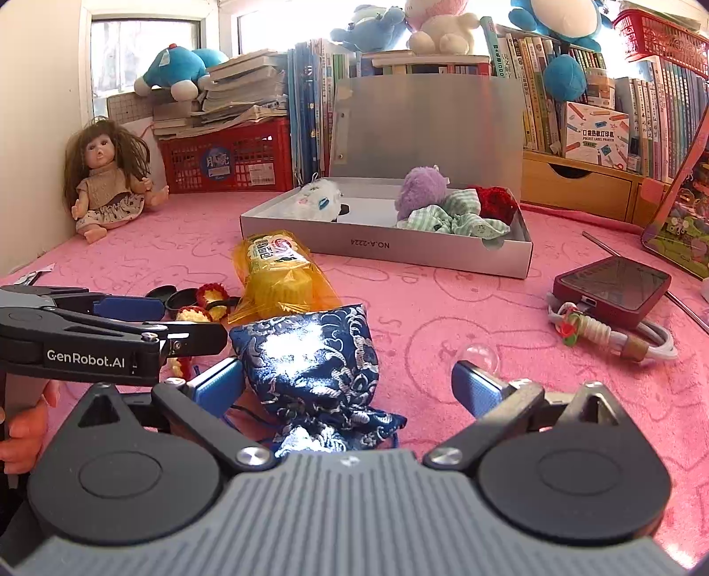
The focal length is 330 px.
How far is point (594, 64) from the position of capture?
357 millimetres

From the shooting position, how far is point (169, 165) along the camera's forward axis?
0.702 meters

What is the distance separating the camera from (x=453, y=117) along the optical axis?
0.454 m

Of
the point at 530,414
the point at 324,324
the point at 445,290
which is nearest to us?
the point at 530,414

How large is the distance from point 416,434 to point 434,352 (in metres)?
0.063

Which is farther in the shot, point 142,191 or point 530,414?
point 142,191

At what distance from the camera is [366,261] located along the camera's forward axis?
1.007 ft

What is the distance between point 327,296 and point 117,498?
0.547ft

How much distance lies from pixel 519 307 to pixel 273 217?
24.6 cm

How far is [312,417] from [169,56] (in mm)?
752

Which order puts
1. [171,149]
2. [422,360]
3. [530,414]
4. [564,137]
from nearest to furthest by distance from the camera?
[530,414], [422,360], [564,137], [171,149]

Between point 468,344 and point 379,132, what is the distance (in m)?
0.420

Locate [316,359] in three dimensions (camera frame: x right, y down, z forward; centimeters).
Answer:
(-1.6, 3.4, 14.3)

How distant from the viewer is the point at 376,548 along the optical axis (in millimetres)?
35

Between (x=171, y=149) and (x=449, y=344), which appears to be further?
(x=171, y=149)

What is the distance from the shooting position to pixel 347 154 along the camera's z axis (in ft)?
1.725

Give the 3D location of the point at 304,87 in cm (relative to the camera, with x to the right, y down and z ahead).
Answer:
(-8.6, -35.3, 52.0)

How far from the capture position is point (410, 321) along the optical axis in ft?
0.734

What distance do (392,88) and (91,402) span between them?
0.560m

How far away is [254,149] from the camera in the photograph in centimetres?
59.5

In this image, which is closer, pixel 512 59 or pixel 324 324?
pixel 324 324

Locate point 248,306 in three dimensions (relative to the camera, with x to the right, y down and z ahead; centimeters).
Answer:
(-6.7, 1.6, 20.7)

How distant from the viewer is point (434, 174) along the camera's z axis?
0.327 metres
